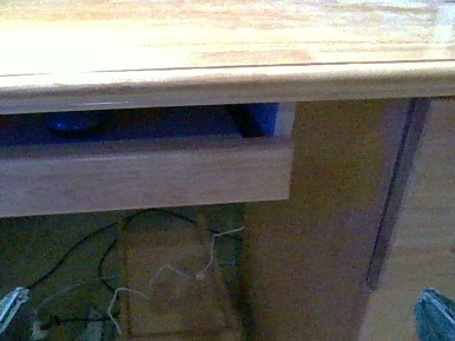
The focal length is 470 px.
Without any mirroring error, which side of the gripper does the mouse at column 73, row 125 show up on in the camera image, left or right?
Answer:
Left
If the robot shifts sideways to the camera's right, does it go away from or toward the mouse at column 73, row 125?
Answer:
Away from
